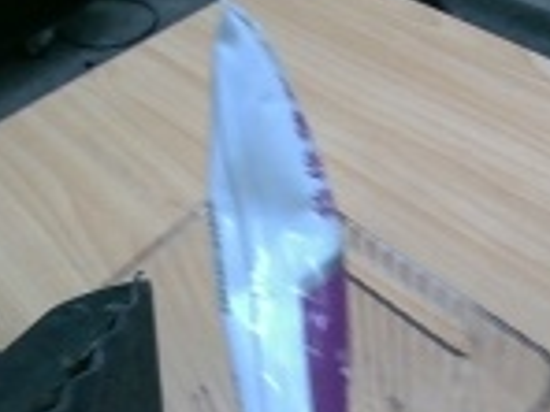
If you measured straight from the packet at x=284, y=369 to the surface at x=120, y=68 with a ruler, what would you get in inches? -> 12.9 inches.
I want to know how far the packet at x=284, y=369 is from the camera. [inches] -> 8.2 inches.
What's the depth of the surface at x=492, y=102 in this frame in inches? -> 16.6 inches.
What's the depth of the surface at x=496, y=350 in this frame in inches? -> 7.4 inches.
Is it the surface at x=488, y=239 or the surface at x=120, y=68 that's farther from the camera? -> The surface at x=120, y=68.
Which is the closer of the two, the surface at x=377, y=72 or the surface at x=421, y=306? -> The surface at x=421, y=306.
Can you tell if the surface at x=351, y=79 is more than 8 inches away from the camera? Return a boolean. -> True
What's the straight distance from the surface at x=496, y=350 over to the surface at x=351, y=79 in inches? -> 11.4 inches.
